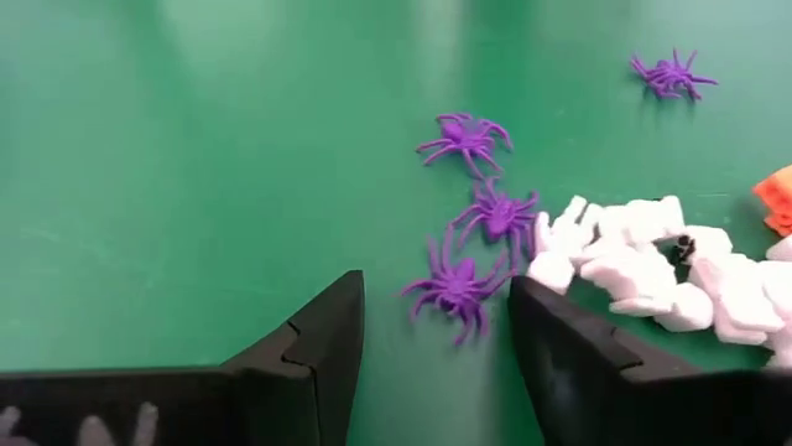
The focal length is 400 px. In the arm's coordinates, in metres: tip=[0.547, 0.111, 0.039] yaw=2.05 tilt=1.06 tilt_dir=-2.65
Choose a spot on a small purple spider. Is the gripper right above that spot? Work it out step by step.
Small purple spider: at (468, 131)
Going straight down, the gripper lands at: (434, 302)
Error right in the image ≈ 0.017 m
Error up in the image ≈ 0.069 m
Image right, in the arm's axes = (cos(yaw), sin(yaw)) = (cos(2.05), sin(2.05)) = (-0.461, 0.887)
Image up, in the arm's axes = (-sin(yaw), cos(yaw)) = (-0.887, -0.461)
Move = error right × image right + error up × image up = 0.017 × (-0.461, 0.887) + 0.069 × (-0.887, -0.461) = (-0.069, -0.017) m
Target = tip + move = (0.547, 0.111) + (-0.069, -0.017) = (0.478, 0.094) m
Distance to move = √((-0.069)² + (-0.017)²) = 0.071 m
Lined up (within 0.02 m)? 0.071 ≥ 0.02, so no
